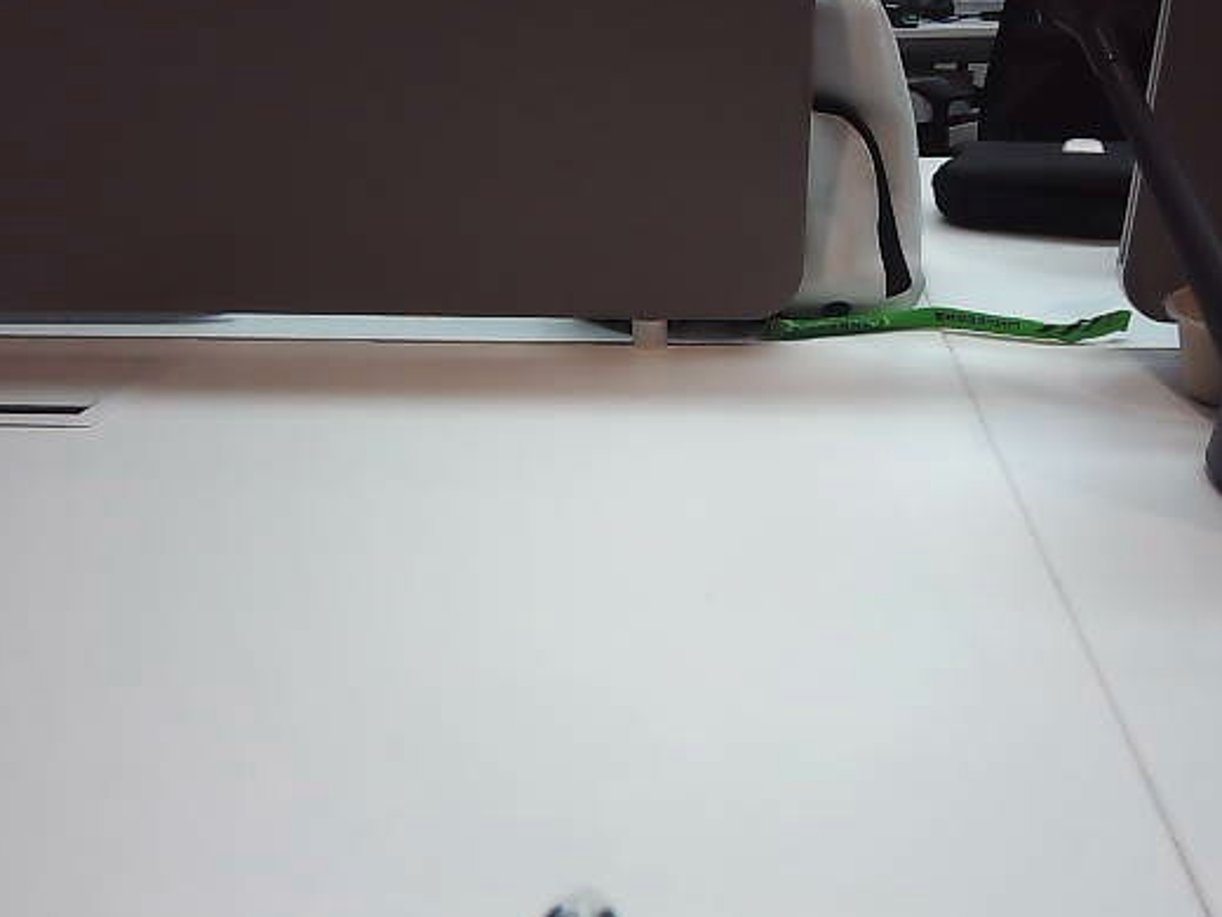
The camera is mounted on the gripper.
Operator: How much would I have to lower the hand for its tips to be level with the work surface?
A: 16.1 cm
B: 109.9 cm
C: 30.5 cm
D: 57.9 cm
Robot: A
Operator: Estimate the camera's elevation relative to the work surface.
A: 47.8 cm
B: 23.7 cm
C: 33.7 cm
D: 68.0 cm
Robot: B
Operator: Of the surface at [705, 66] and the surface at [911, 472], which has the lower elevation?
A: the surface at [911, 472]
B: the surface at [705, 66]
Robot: A
